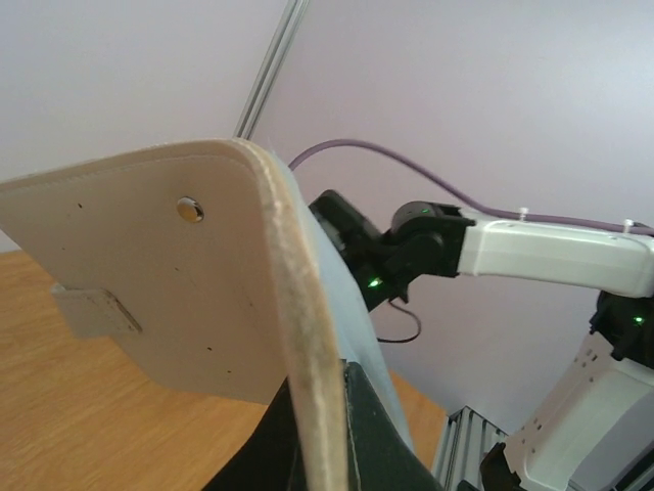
Which one is closer up, point (x=135, y=323) or point (x=110, y=131)? Return JSON. Answer: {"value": "point (x=135, y=323)"}
In this picture, how far from the camera is point (x=402, y=366) in centimetres? Return JSON. Answer: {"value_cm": 85.7}
Need depth of point (x=286, y=137) from the camera. In centimetres, please. Return JSON. Answer: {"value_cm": 88.6}
From the camera, how far is point (x=107, y=324) in centimetres? Return JSON. Answer: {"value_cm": 16.8}
